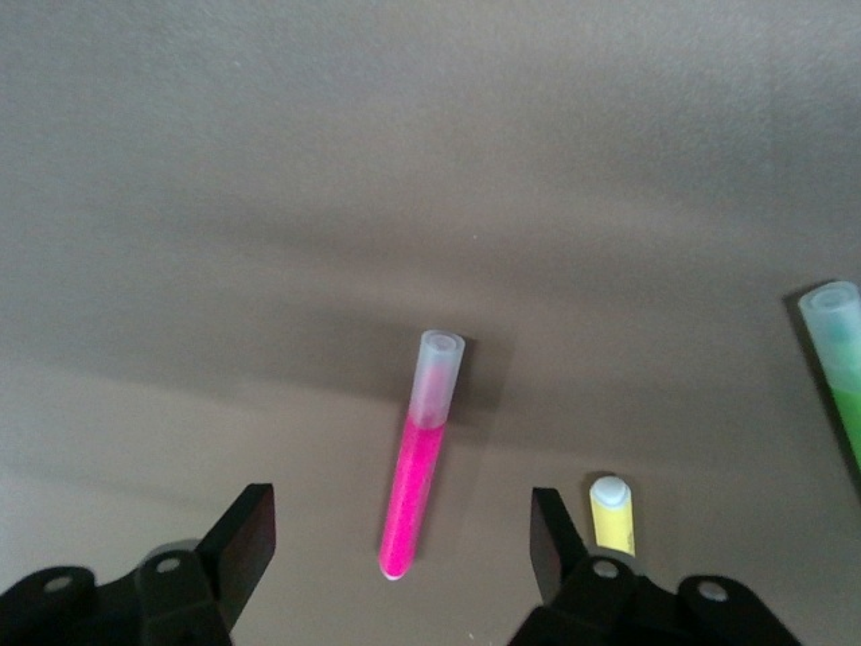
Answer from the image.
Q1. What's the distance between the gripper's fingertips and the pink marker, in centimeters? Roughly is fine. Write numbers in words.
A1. Five centimetres.

